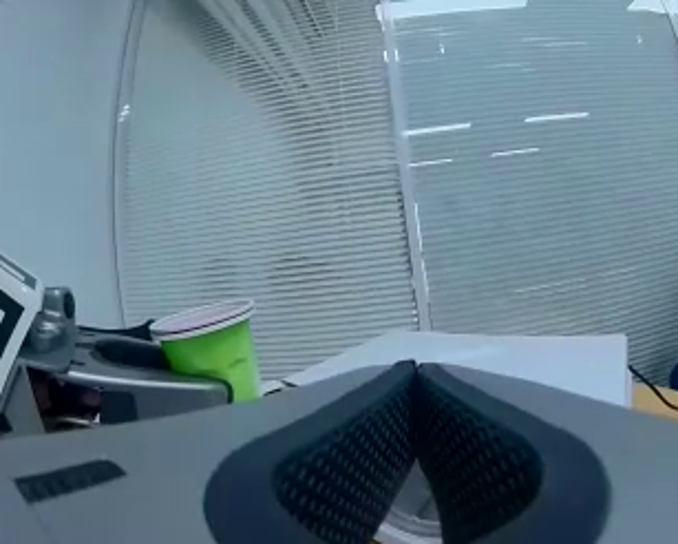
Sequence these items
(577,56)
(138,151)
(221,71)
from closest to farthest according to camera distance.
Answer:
1. (577,56)
2. (221,71)
3. (138,151)

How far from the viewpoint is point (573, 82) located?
0.791m

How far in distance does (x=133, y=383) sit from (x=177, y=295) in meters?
1.104

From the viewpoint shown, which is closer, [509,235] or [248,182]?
[509,235]

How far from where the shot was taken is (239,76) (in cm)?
105.6

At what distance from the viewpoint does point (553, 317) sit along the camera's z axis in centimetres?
91.1

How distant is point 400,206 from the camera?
38.48 inches

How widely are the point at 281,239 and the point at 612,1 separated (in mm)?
1505

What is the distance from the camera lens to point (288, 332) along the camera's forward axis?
3.629 feet

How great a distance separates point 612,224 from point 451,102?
662 mm

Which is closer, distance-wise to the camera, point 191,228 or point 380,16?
point 380,16

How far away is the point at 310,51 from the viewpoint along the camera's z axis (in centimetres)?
98.6

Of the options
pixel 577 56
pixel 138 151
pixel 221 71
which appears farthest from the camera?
pixel 138 151

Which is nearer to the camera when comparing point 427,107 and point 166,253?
point 427,107

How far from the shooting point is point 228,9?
1.043 meters

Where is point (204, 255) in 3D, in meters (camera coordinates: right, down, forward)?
(-0.459, -0.045, 1.149)

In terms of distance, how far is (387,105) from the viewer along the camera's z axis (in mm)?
947

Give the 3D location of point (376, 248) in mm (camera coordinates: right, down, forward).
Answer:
(112, -68, 1010)

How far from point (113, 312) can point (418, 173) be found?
124.9 centimetres

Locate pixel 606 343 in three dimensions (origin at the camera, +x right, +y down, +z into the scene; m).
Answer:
(0.371, 0.124, 0.391)

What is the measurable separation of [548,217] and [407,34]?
0.768 m

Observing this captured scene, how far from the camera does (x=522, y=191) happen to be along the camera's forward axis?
88.5cm

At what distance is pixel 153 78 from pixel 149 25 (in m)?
0.285
